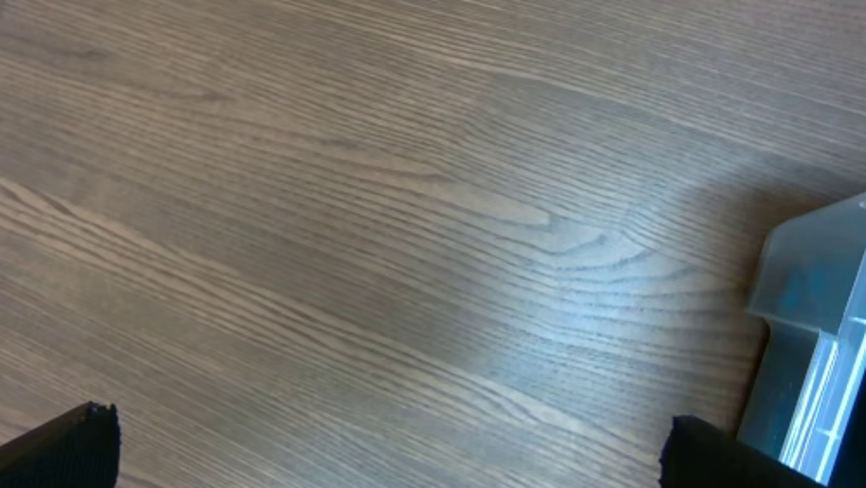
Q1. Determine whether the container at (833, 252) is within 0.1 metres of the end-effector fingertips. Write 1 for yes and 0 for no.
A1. 0

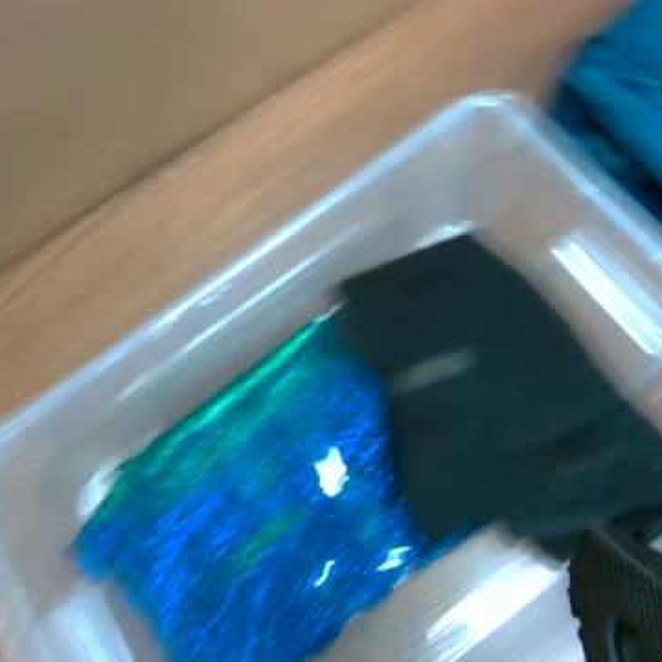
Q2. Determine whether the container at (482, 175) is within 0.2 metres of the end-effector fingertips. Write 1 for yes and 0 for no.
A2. 0

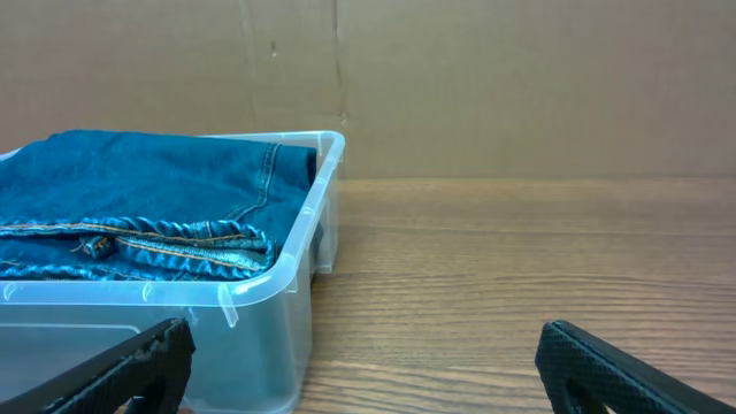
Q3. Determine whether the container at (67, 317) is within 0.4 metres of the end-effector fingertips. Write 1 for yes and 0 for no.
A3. 1

